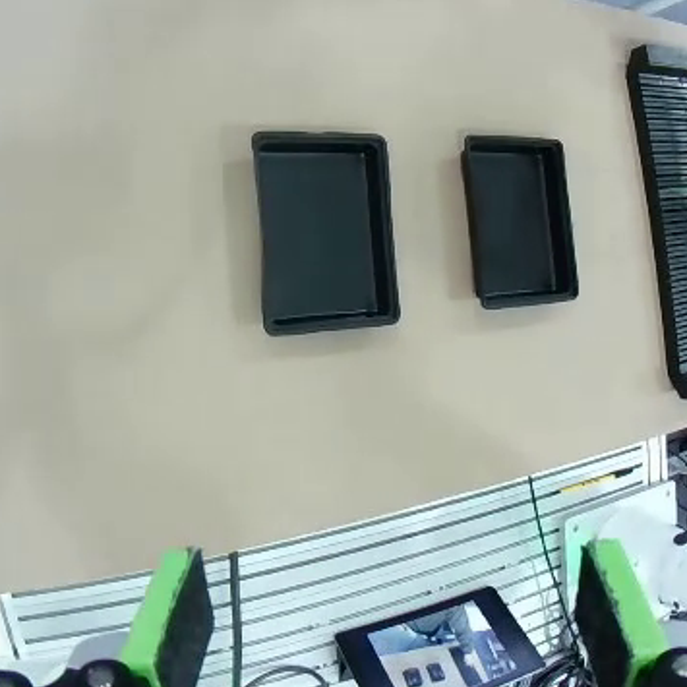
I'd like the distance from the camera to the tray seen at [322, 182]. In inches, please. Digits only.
26.7
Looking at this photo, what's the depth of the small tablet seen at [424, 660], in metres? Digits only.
0.833
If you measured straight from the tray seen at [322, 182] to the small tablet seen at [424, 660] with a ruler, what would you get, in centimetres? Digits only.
59.6
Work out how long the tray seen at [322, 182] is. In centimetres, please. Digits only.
18.9
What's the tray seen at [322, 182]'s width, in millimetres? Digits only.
128
